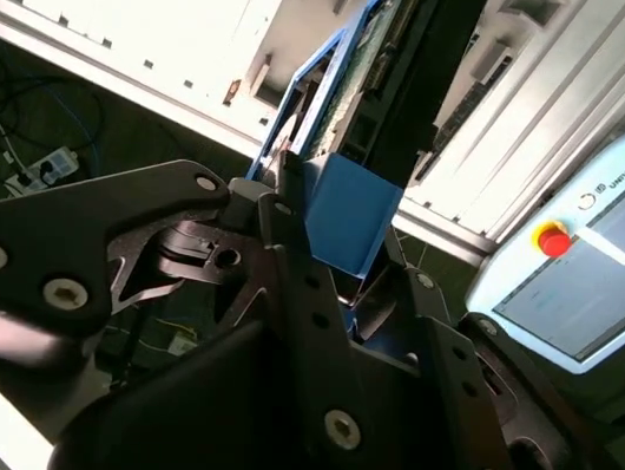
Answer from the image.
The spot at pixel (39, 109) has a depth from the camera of 49.2 in.
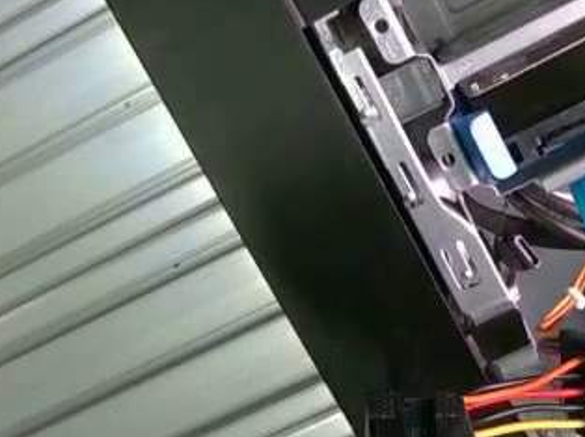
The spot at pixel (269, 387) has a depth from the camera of 15.1 in.
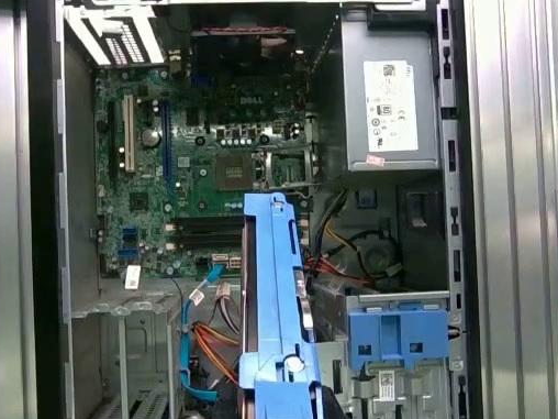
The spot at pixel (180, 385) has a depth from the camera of 16.2 in.
